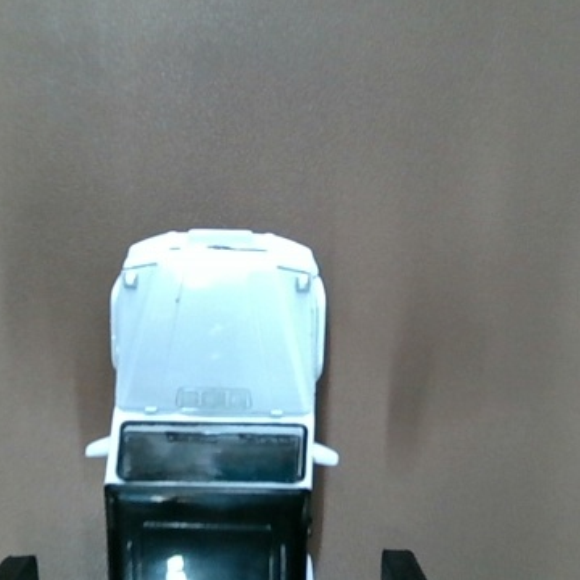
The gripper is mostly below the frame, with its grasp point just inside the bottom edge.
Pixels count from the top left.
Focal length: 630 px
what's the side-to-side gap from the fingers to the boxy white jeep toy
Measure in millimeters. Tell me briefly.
Estimate: 3 mm to the right.
